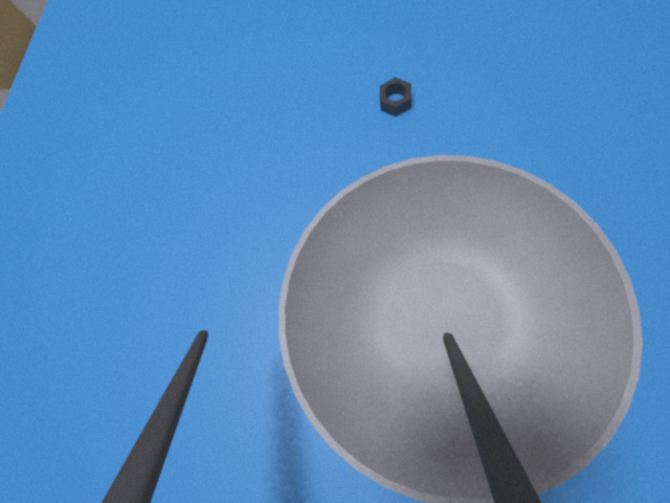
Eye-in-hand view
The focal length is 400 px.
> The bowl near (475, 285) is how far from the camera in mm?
210 mm
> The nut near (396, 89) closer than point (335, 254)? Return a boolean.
false
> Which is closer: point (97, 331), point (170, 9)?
point (97, 331)
